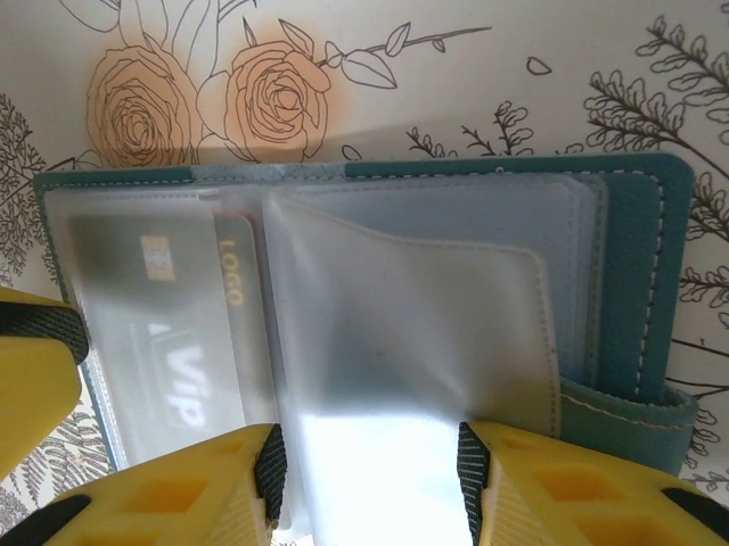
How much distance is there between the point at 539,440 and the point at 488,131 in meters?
0.056

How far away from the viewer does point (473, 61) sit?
7.7 centimetres

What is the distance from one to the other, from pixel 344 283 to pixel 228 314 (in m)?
0.031

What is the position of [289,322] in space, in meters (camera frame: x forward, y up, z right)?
(0.094, -0.011, -0.016)

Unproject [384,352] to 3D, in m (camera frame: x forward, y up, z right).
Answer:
(0.089, -0.016, 0.003)

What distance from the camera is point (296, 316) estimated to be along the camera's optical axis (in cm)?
9.3

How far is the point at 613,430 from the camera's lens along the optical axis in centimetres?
7.6

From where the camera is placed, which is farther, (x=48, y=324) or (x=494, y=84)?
(x=48, y=324)

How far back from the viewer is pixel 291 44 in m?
0.090

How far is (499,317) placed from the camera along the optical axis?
0.257 ft

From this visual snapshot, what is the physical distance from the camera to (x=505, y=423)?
0.278 ft

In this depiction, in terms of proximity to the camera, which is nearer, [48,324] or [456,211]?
[456,211]

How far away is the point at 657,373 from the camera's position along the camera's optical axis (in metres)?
0.077

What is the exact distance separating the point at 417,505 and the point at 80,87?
0.442ft

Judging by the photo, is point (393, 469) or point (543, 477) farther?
point (393, 469)

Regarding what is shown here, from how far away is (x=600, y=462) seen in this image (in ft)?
0.229

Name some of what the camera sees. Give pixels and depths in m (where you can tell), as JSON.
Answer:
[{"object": "loose clear sleeve page", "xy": [410, 341]}, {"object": "grey credit card", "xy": [160, 341], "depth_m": 0.112}, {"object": "card holder", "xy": [639, 284], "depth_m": 0.073}]

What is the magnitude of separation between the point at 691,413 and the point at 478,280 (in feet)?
0.139
